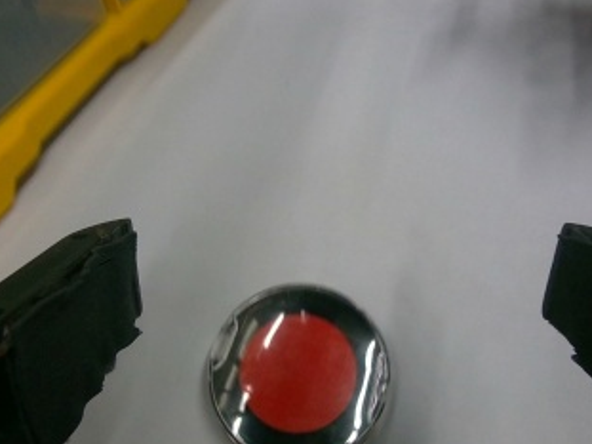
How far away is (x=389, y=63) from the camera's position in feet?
0.843

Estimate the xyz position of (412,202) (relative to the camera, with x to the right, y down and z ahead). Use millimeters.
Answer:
(54, -9, 191)

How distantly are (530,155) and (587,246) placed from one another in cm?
15.0

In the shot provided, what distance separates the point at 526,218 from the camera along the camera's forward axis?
185mm

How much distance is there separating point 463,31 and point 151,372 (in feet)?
0.907

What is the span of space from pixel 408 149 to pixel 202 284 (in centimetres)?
12.2

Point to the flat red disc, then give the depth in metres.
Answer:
[299,370], 0.140 metres

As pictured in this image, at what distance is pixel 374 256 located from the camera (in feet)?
0.575

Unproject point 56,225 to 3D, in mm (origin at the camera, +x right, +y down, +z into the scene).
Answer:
(-110, 2, 190)

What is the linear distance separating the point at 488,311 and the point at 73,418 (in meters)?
0.144

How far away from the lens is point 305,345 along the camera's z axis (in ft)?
0.475

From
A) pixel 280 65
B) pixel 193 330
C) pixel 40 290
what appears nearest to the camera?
pixel 40 290

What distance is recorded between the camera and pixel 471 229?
182 millimetres

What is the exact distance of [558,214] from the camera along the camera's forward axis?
18.5 centimetres

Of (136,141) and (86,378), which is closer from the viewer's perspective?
(86,378)

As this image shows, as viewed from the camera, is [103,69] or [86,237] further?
[103,69]

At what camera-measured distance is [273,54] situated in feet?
0.873

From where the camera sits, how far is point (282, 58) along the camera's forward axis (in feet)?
0.863
